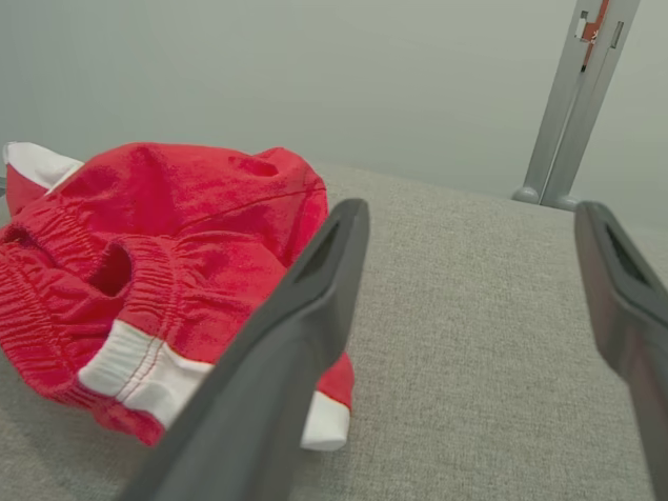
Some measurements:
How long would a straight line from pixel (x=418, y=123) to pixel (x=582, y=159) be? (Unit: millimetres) Approximately 243 mm.
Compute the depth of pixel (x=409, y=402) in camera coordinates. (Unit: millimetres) About 249 mm from the camera.
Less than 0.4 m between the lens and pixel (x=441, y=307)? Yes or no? yes
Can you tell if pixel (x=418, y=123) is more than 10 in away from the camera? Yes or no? yes
